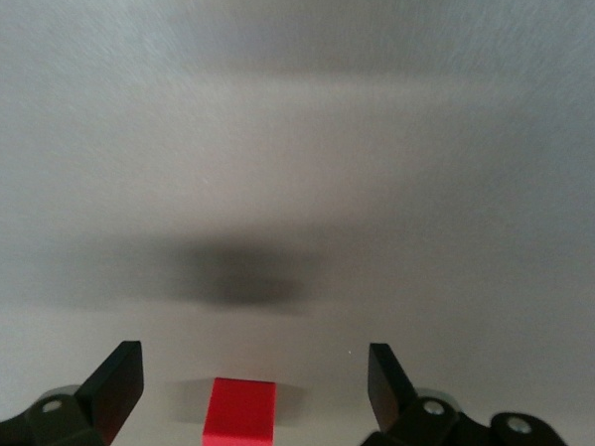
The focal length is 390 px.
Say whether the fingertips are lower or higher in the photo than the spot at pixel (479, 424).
higher
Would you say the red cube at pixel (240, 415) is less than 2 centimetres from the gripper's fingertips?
no
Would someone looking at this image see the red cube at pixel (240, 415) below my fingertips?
yes
